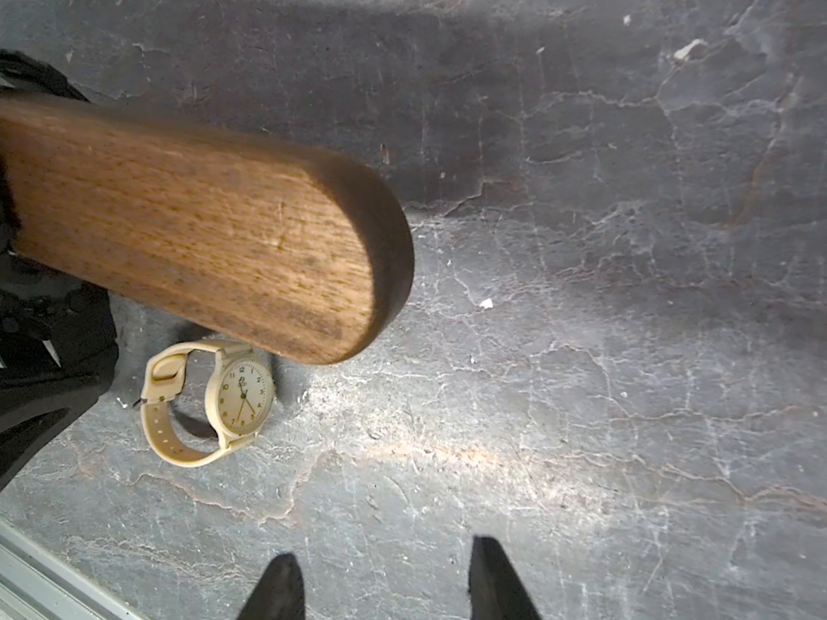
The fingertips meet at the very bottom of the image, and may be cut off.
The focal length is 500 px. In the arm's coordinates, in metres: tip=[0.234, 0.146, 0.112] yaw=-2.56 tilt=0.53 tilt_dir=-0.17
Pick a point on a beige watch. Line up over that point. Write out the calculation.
Beige watch: pixel (241, 383)
Going straight down, the gripper lands at: (487, 421)
Error right in the image ~ -0.100 m
Error up in the image ~ 0.008 m
Image right, in the arm's axes = (cos(yaw), sin(yaw)) = (cos(-2.56), sin(-2.56)) = (-0.836, -0.549)
Image up, in the arm's axes = (-sin(yaw), cos(yaw)) = (0.549, -0.836)
Move = error right * image right + error up * image up = -0.100 * (-0.836, -0.549) + 0.008 * (0.549, -0.836) = (0.088, 0.048) m
Target = tip + move = (0.234, 0.146) + (0.088, 0.048) = (0.322, 0.194) m
Distance to move = sqrt(0.088**2 + 0.048**2) = 0.100 m
Lined up before the move (within 0.02 m)? 0.100 >= 0.02, so no
